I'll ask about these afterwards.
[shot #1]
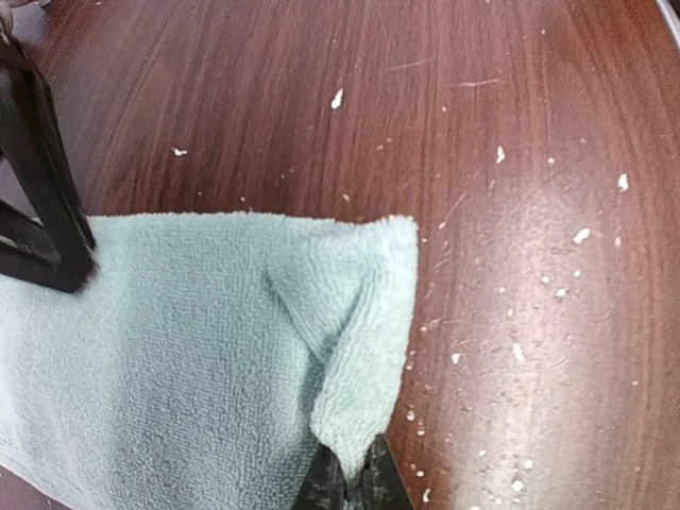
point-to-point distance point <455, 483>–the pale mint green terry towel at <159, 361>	4.3 inches
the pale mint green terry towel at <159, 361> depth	4.3 inches
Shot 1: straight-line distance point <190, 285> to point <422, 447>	3.7 inches
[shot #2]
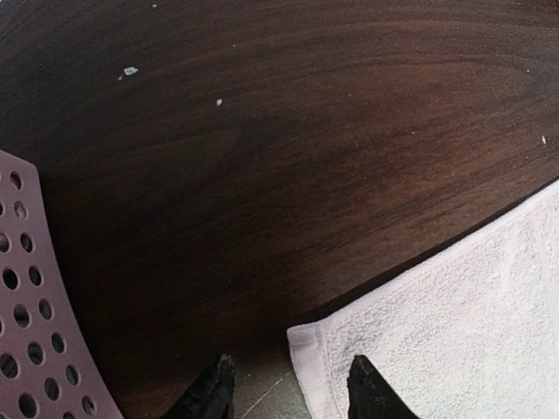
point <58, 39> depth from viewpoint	4.9 inches
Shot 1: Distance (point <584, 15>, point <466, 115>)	4.1 inches
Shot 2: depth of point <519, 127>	5.4 inches
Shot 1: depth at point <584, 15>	4.8 inches
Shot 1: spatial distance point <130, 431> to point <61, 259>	2.7 inches
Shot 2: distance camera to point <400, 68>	5.3 inches
